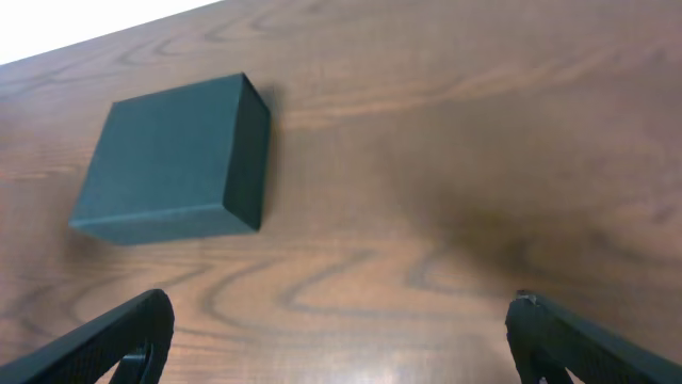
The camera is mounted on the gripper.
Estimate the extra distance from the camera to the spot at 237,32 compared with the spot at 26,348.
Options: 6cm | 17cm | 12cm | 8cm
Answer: 17cm
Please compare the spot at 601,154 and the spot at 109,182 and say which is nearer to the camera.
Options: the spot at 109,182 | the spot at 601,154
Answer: the spot at 601,154
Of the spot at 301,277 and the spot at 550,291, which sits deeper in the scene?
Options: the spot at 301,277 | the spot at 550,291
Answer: the spot at 301,277
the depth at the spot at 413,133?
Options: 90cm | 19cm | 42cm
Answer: 42cm
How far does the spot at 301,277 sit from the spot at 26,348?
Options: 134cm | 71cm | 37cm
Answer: 37cm
